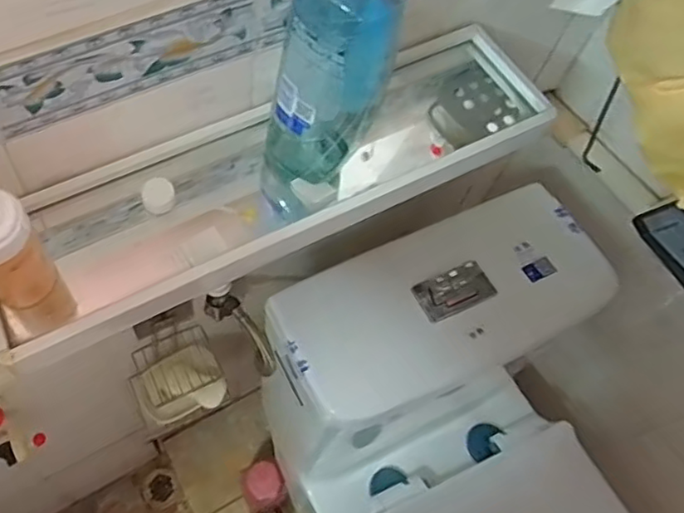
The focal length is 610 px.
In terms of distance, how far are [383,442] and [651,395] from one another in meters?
0.413

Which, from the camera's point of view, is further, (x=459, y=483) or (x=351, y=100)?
(x=459, y=483)

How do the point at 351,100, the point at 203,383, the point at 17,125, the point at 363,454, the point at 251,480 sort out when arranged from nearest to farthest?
the point at 17,125
the point at 351,100
the point at 203,383
the point at 363,454
the point at 251,480

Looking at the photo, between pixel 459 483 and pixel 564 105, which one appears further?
pixel 459 483

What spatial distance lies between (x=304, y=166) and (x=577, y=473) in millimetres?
744

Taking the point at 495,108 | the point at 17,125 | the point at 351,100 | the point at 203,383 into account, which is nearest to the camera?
the point at 17,125

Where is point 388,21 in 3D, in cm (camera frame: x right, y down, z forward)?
(2.7, -14.8, 37.6)

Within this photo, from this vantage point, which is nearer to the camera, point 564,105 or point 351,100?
point 351,100

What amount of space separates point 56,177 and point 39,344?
136mm

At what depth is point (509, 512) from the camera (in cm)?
102.1

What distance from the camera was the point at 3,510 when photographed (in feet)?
4.201

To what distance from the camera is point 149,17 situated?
1.215ft

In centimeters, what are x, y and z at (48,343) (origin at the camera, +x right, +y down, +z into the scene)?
(-20.6, 6.0, 40.9)

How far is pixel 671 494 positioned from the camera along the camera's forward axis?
1.130 meters

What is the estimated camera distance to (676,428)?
3.514 ft

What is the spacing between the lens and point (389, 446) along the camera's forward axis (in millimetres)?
1028

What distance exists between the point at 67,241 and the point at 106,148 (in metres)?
0.149

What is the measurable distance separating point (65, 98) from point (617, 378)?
1.001 meters

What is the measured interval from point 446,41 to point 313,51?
0.291m

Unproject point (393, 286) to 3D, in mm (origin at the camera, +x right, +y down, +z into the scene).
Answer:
(50, 28, 710)

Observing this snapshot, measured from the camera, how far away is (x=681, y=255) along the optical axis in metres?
0.429

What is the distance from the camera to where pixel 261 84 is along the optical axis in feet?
1.625

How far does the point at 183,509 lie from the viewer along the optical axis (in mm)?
1412
